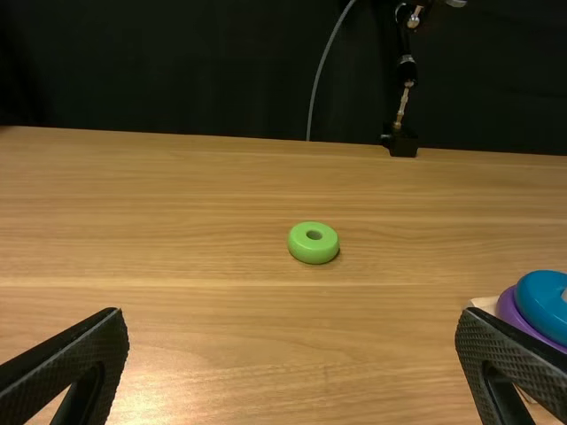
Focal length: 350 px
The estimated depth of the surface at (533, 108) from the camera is 0.700 m.
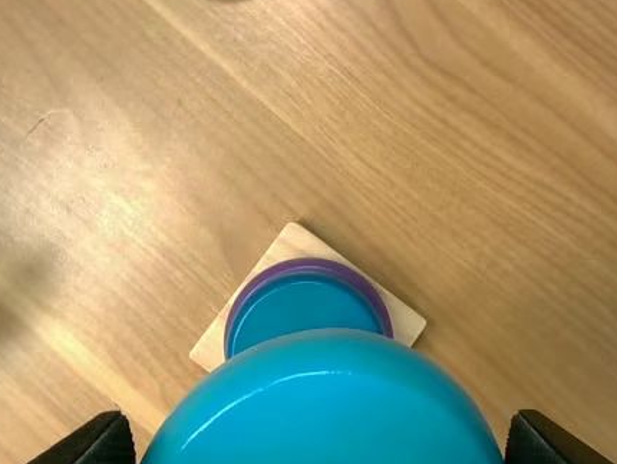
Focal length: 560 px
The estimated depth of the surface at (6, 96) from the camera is 0.291 m.
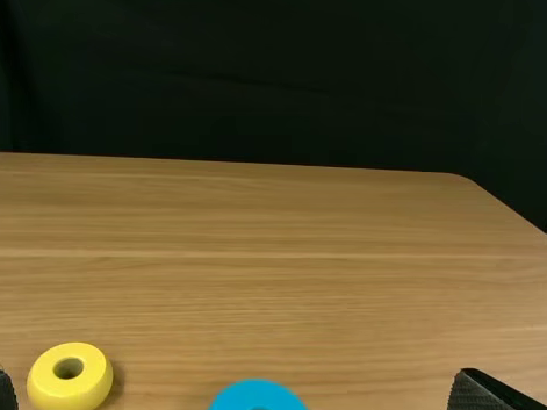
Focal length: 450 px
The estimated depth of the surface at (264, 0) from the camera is 0.628 m.
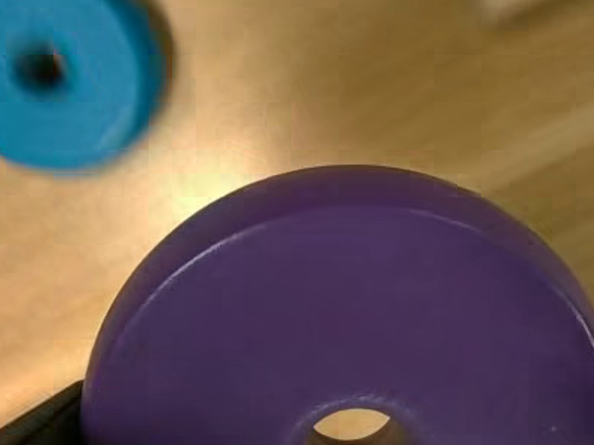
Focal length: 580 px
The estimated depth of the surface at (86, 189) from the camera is 0.209 m.
